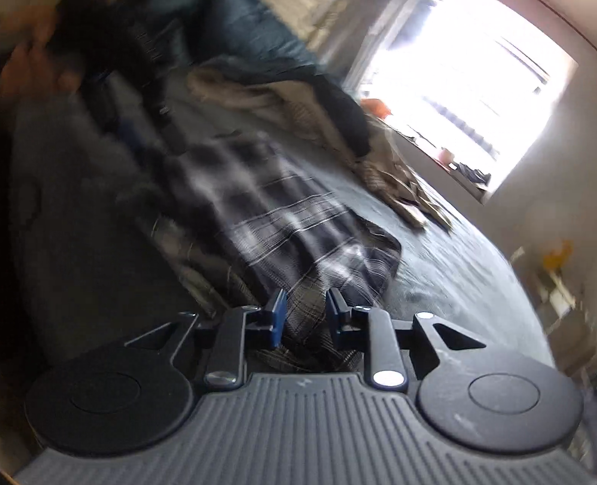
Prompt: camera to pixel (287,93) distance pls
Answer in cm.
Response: Close to 60.4 cm.

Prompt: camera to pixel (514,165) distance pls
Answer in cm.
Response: Close to 171.9 cm.

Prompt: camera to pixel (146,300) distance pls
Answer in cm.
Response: Close to 16.9 cm.

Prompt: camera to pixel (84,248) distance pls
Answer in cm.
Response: Close to 16.9 cm.

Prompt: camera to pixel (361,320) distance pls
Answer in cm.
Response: Close to 9.9 cm.

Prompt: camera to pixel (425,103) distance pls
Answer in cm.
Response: Close to 239.8 cm.

